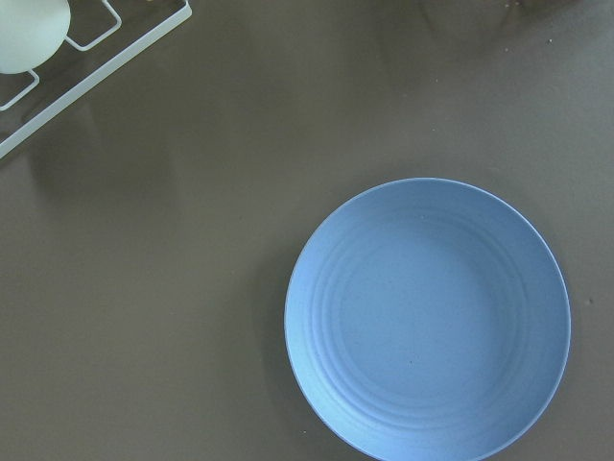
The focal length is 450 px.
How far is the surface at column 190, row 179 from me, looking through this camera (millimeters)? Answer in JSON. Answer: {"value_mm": 387}
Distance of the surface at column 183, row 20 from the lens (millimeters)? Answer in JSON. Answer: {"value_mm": 399}
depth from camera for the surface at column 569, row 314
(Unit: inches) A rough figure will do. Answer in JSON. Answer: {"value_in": 14}
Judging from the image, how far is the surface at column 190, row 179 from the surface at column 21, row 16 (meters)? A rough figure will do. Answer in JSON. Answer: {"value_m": 0.16}
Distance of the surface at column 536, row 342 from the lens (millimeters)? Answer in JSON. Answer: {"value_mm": 362}
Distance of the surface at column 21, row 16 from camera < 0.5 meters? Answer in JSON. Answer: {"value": true}
